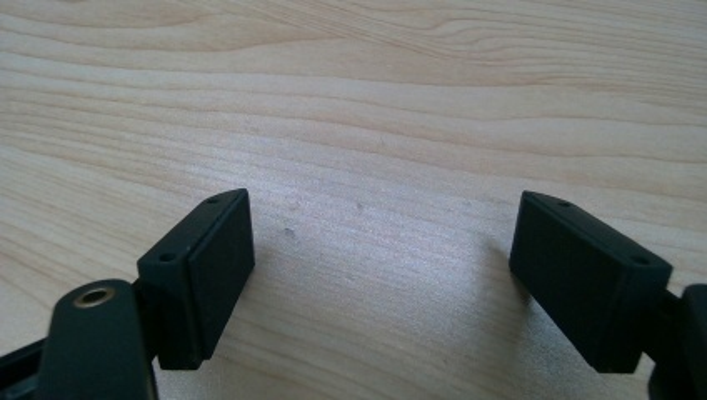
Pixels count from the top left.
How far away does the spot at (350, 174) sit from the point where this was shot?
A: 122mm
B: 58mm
A
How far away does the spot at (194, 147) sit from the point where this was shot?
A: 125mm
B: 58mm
A
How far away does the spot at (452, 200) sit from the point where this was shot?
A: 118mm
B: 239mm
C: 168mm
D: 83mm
A
